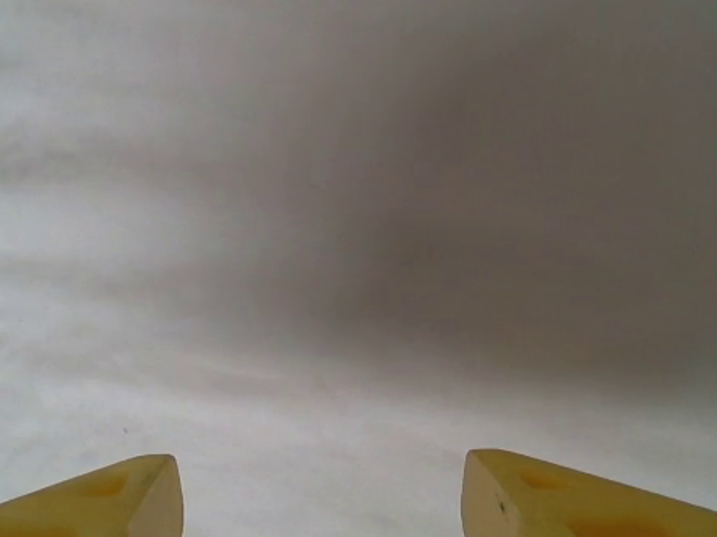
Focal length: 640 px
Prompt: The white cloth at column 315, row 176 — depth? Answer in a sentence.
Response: The image puts the white cloth at a depth of 13.1 centimeters.

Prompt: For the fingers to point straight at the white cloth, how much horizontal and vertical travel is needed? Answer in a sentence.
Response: To face the white cloth head-on, the hand should translate 0.1 centimeters to the left and 2.8 centimeters up.

